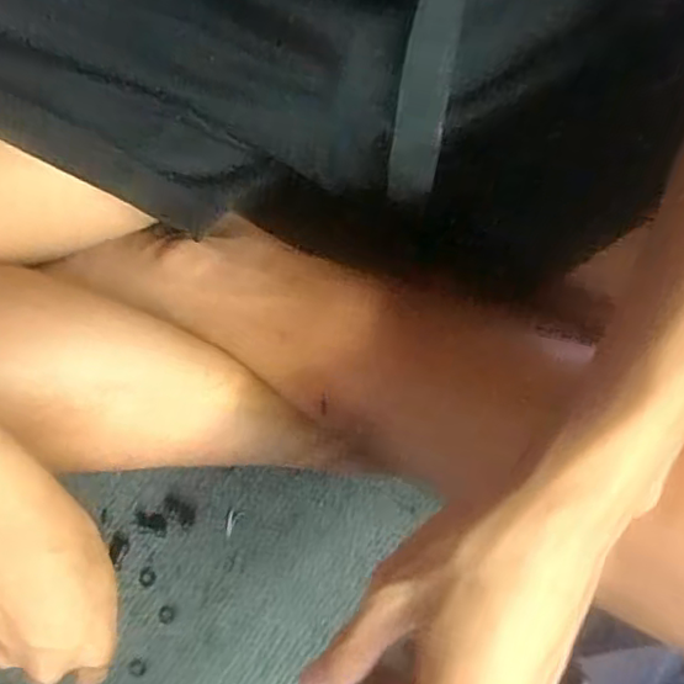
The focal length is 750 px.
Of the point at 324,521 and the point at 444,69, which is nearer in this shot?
the point at 444,69

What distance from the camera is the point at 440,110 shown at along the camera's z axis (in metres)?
0.40

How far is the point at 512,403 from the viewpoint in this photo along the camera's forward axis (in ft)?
1.12

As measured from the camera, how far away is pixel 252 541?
444mm

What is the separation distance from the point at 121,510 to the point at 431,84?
11.39 inches

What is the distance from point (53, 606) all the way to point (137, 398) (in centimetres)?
11.1

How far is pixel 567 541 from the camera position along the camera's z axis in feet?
0.87

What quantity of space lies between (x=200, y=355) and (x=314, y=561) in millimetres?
149

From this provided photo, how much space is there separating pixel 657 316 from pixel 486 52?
0.17 meters

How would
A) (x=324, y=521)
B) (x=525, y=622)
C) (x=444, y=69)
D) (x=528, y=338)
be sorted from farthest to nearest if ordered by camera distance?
(x=324, y=521)
(x=444, y=69)
(x=528, y=338)
(x=525, y=622)

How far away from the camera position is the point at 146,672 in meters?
0.41

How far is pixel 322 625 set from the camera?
43.0cm

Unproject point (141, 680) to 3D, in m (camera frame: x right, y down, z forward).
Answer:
(-0.119, 0.200, 0.408)

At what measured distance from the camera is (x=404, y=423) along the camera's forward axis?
0.37m

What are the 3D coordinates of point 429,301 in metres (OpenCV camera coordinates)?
(0.041, -0.017, 0.384)

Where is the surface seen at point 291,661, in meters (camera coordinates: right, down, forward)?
(-0.030, 0.190, 0.420)

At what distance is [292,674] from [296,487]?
0.370ft

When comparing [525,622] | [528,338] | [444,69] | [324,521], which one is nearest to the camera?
[525,622]

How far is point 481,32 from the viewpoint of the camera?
0.38m

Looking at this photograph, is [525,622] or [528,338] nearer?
[525,622]

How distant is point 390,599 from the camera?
0.27m

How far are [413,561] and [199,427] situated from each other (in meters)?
0.16
